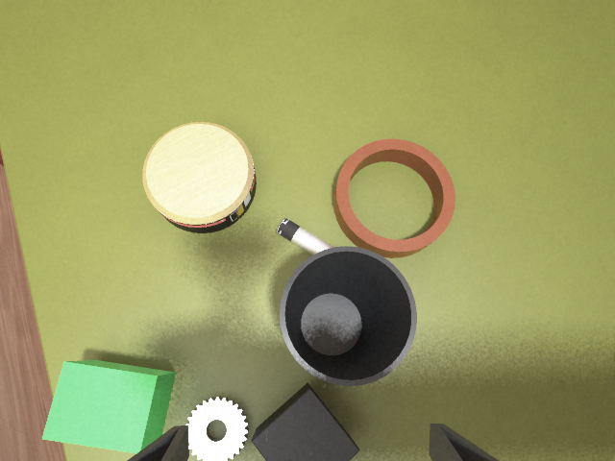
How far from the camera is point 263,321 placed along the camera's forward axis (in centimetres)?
34.2

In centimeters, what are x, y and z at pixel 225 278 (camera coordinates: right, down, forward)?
(-6.5, 3.8, 35.0)

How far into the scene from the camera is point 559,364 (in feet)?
1.12

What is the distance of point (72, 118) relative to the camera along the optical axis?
0.38 m

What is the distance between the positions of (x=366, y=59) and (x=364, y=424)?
31.4 centimetres

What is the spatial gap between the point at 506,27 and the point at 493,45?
26mm

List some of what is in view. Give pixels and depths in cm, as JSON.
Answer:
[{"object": "cube", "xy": [304, 432], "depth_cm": 27.8}, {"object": "gear", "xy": [206, 440], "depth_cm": 30.9}, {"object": "battery", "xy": [302, 237], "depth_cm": 34.6}, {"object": "can", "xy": [200, 177], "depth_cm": 33.4}, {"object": "block", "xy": [109, 405], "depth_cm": 27.8}, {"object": "cup", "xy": [348, 316], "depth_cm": 34.2}]

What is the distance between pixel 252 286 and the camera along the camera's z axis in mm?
349

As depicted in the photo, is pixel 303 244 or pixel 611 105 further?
pixel 611 105

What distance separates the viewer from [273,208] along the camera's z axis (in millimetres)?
366

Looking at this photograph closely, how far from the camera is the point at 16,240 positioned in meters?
0.95

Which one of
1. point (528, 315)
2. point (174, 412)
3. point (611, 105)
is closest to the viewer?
point (174, 412)

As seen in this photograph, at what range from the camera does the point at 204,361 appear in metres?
0.33

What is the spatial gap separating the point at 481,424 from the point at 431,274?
11.6cm

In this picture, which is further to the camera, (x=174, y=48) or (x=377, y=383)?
(x=174, y=48)

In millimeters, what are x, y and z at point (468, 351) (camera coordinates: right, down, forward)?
(125, 94, 342)

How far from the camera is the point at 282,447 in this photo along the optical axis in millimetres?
275

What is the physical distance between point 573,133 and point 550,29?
11.1cm
